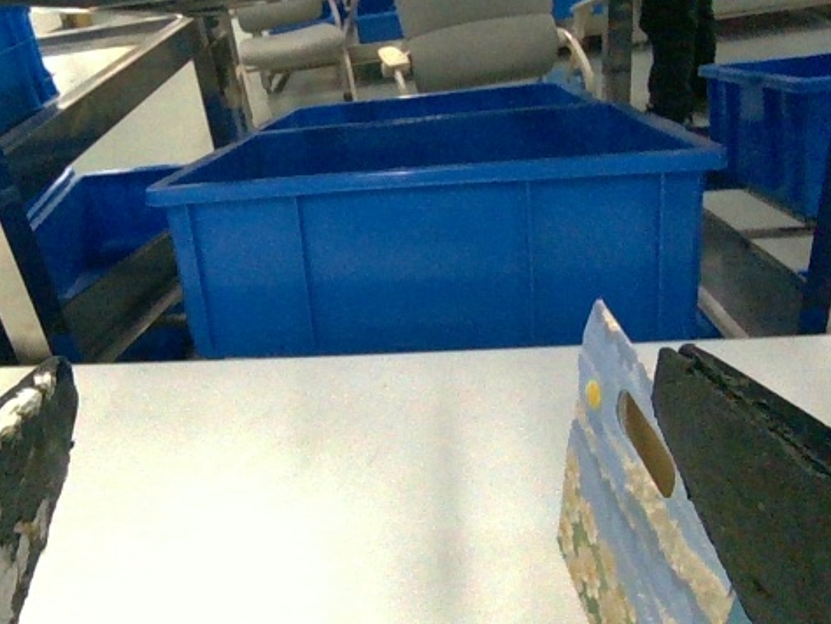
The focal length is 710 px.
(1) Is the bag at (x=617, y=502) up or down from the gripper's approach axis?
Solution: In the gripper's own frame, pointing straight at the bag at (x=617, y=502) requires the gripper to move down.
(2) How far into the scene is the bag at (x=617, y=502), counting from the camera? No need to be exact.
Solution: The camera is 30 centimeters from the bag at (x=617, y=502).
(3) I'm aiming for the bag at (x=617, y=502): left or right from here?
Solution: Right, judging by the image.
